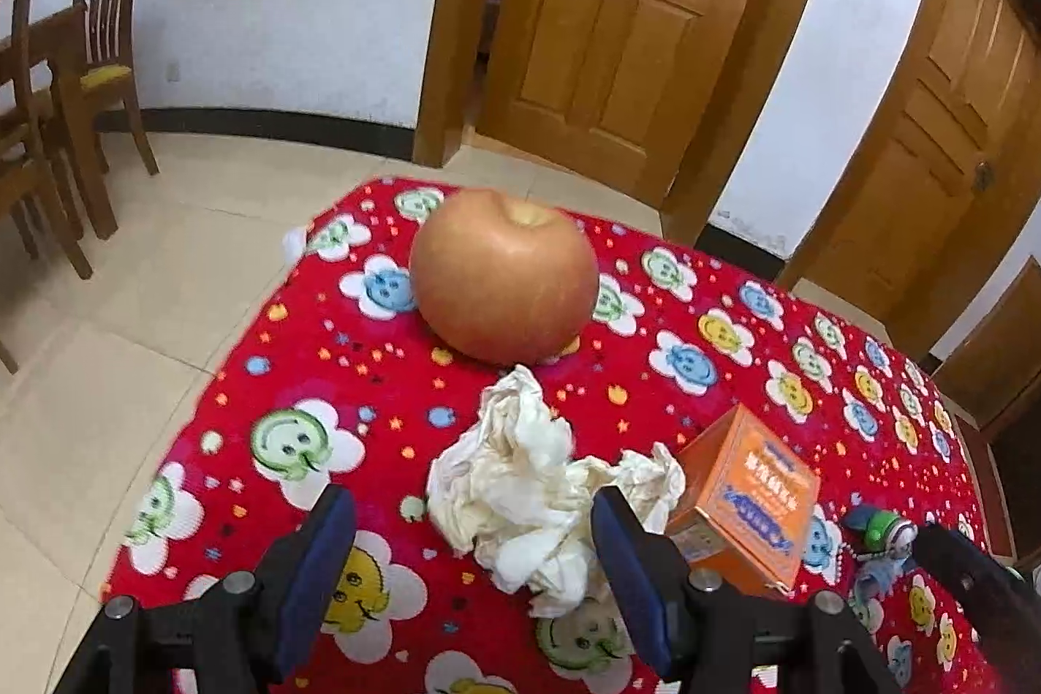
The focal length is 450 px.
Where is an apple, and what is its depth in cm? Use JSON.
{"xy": [502, 273], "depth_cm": 14.6}
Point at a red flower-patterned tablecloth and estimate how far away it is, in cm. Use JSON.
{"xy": [411, 405], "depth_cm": 16.0}
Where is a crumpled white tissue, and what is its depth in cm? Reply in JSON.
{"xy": [528, 493], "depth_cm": 10.9}
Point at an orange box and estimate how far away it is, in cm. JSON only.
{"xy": [747, 500], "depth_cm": 10.7}
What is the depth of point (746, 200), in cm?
115.4
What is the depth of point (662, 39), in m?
1.036
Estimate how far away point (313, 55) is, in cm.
110.9
